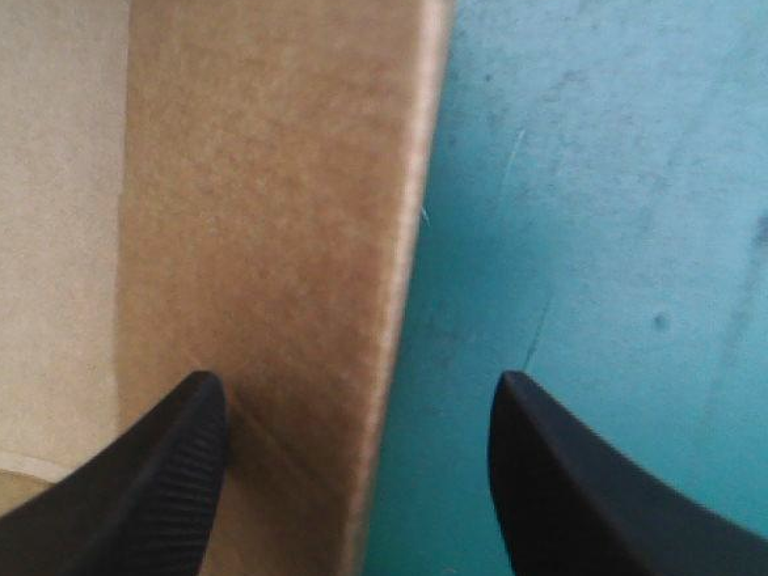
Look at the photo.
Operator: Determine how far the end effector tips are from the teal-green desk cover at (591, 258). Use metres. A rough figure will do.
Robot: Distance is 0.10 m.
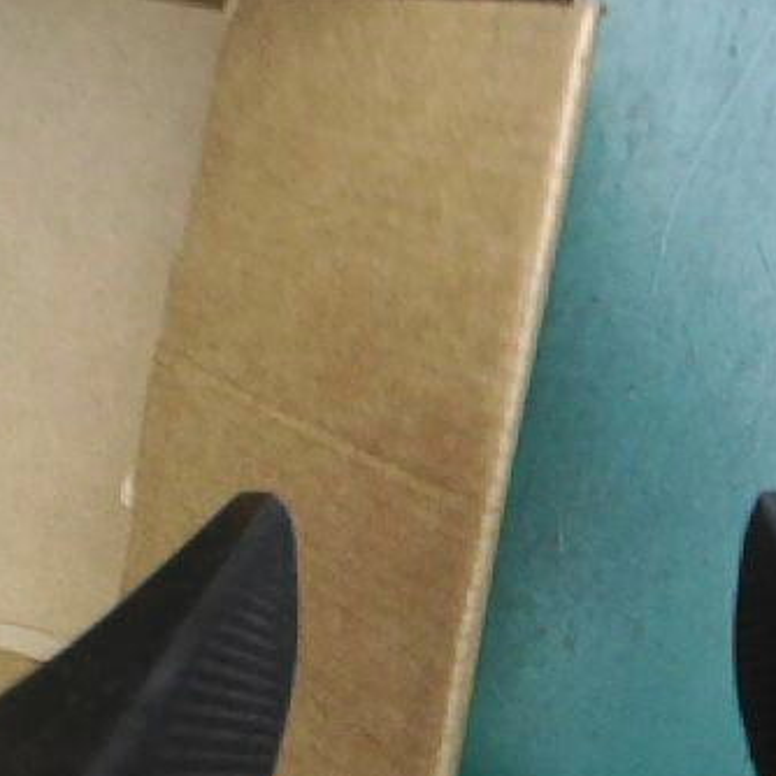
Operator: Determine how far the end effector tips are from the box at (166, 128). Use metres. A rough figure will do.
Robot: Distance is 0.21 m.
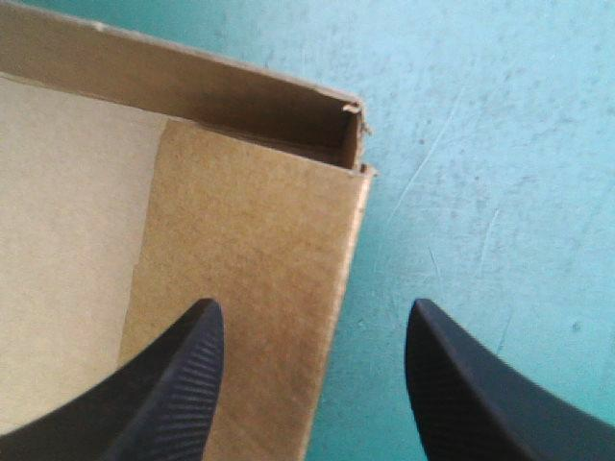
Operator: Determine how far the end effector tips are from the box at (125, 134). Use metres. A rough figure will do.
Robot: Distance is 0.15 m.
